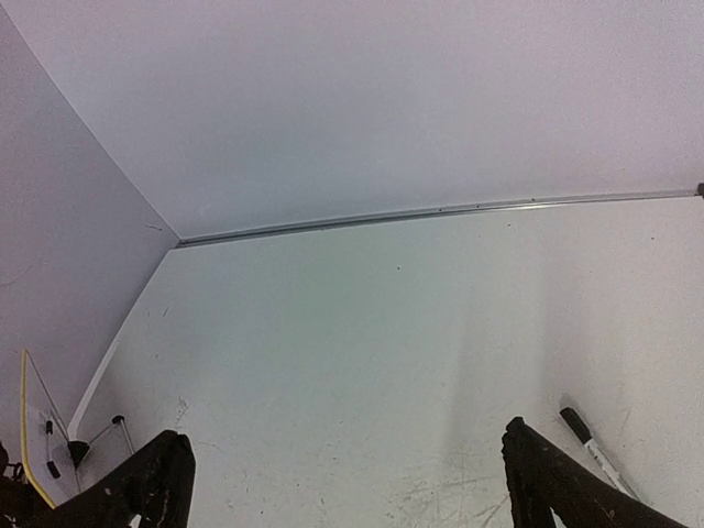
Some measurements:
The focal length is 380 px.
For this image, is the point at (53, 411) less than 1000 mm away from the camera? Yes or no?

Yes

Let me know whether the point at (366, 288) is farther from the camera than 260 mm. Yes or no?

Yes

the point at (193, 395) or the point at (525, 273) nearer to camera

point at (525, 273)

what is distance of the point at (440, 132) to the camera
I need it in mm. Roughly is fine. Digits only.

500

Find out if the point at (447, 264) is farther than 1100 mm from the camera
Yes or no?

No

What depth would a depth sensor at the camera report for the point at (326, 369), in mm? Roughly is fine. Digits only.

470

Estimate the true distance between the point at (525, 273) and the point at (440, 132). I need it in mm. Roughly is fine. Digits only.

225

